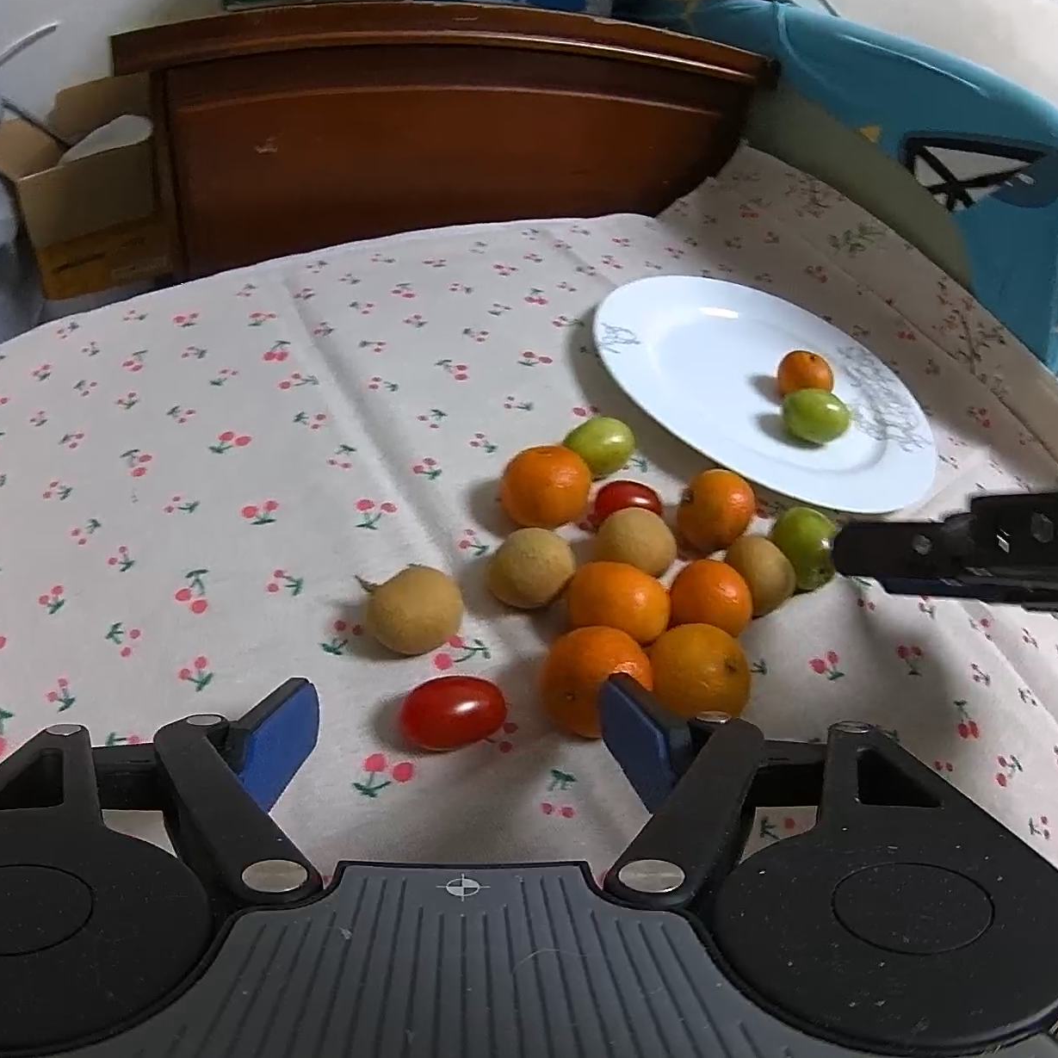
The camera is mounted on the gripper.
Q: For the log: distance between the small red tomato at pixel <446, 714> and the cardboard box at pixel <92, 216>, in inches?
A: About 20.7 in.
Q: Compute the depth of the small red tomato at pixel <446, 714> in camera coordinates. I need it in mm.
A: 173 mm.
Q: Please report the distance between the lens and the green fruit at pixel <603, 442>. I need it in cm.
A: Roughly 25.2 cm from the viewpoint.
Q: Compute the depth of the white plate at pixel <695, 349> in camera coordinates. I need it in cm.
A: 33.3 cm from the camera.
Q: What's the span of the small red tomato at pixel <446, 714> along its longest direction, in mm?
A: Maybe 30 mm.
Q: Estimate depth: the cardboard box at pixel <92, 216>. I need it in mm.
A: It's 439 mm away.
